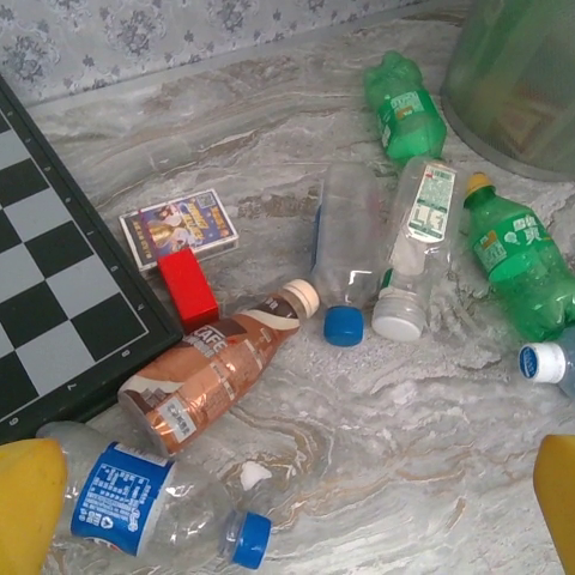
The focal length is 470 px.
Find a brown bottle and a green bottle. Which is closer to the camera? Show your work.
Brown bottle: at (207, 377), depth ≈ 30.6 cm
Green bottle: at (405, 110), depth ≈ 45.2 cm
Depths: 30.6 < 45.2
Closer to the camera: brown bottle
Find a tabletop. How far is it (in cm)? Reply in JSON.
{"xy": [405, 409], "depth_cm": 36.8}
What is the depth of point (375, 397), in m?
0.37
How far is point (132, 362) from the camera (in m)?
0.32
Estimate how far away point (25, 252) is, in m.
0.36
